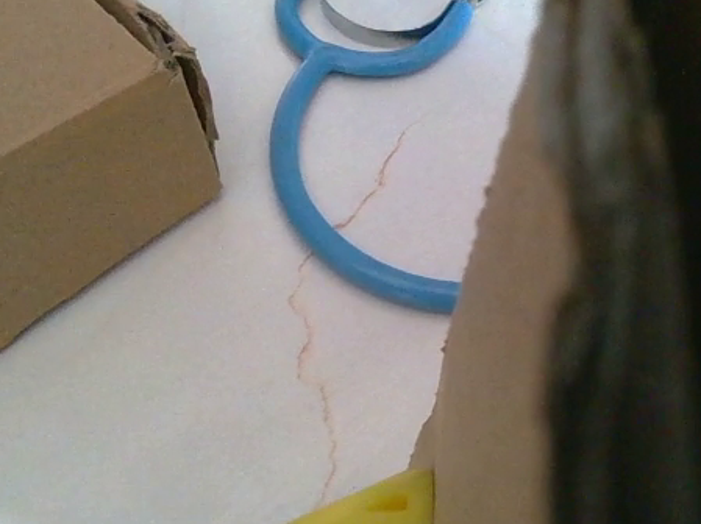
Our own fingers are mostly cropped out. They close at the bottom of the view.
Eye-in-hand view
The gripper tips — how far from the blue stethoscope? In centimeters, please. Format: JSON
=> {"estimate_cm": 8.6}
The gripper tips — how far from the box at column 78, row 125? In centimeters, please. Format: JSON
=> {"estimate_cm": 11.1}
